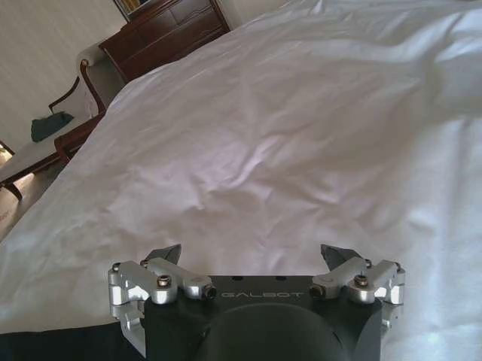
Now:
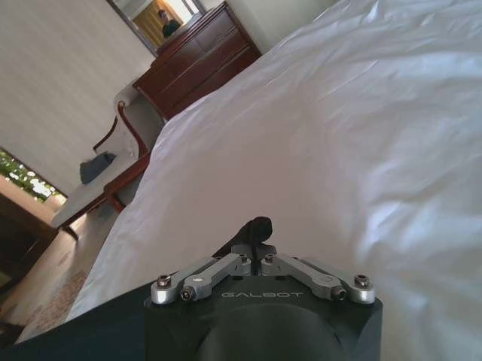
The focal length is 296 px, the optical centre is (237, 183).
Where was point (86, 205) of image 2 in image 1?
[34, 164]
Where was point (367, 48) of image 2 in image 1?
[301, 32]
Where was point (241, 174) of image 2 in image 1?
[178, 122]
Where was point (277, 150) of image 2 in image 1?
[211, 104]
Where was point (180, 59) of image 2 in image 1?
[152, 27]
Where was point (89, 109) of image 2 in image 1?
[50, 64]
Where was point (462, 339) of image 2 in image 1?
[282, 208]
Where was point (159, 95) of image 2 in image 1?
[126, 60]
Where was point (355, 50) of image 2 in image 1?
[293, 33]
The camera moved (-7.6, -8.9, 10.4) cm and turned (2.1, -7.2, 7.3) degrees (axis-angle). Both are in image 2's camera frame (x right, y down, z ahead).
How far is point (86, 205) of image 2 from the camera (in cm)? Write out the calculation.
Same point in image 1: (34, 164)
Lens distortion: small
With the camera's turn undone = (34, 164) rotated by (-2.1, 7.2, -7.3) degrees = (85, 198)
Parallax in y = 198 - 205 = -7 px, too small to triangulate
Depth ≈ 328.1 cm
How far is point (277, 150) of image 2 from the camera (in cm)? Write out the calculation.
Same point in image 1: (211, 104)
Lens distortion: small
With the camera's turn undone = (211, 104) rotated by (-2.1, 7.2, -7.3) degrees = (239, 117)
Parallax in x = 239 - 277 = -38 px
Pixels from centre = 239 - 237 = 2 px
Depth = (focal length * move right - pixels from centre * move ahead) / parallax = (296 * (-7.6) - 2 * 10.4) / (-38) = (-2249.6 - 20.8) / (-38) = -2270.4 / (-38) = 59.7 cm
